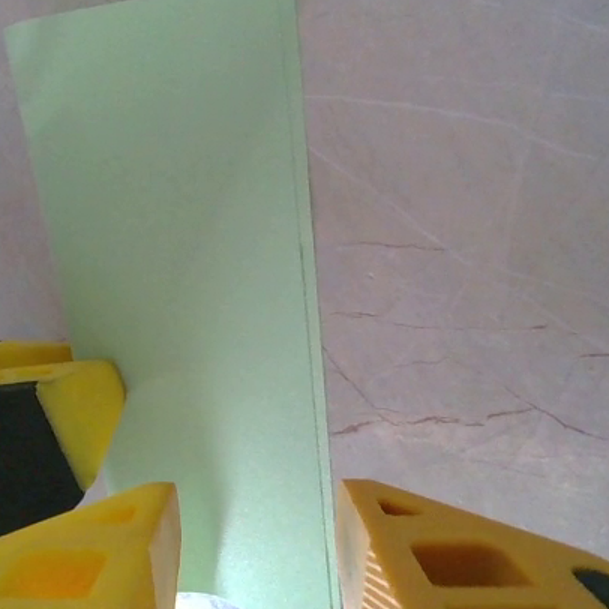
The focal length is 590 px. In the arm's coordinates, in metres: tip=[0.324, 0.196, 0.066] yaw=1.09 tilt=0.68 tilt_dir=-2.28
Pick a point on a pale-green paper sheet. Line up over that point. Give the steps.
Pale-green paper sheet: pixel (161, 101)
Going straight down, the gripper lands at: (407, 384)
Gap right in the image ≈ -0.072 m
Gap up in the image ≈ 0.063 m
Image right, in the arm's axes = (cos(yaw), sin(yaw)) = (cos(1.09), sin(1.09)) = (0.462, 0.887)
Image up, in the arm's axes = (-sin(yaw), cos(yaw)) = (-0.887, 0.462)
Move = gap right * image right + gap up * image up = -0.072 * (0.462, 0.887) + 0.063 * (-0.887, 0.462) = (-0.089, -0.035) m
Target = tip + move = (0.324, 0.196) + (-0.089, -0.035) = (0.235, 0.161) m
Distance to move = sqrt((-0.089)^2 + (-0.035)^2) = 0.096 m
Lined up already (within 0.02 m)? 0.096 >= 0.02, so no
